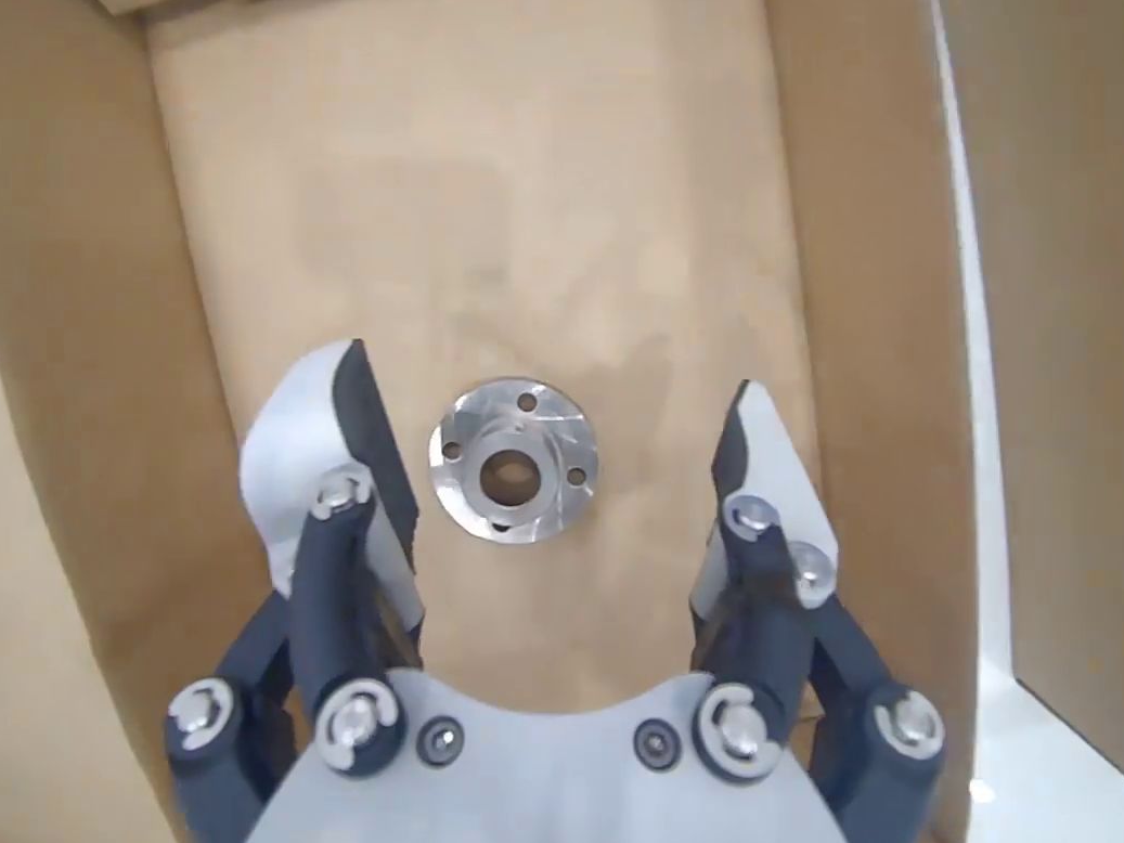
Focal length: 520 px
Q: Is the round silver flange's width bigger than 1 inch?
A: yep
Q: If I'm looking through this camera, how far away is the round silver flange in inches?
A: 6.9 inches
